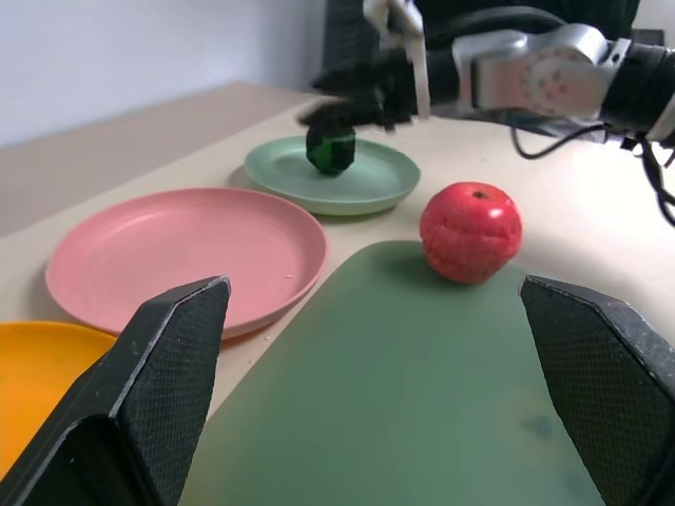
Does the photo show a dark green toy? Yes
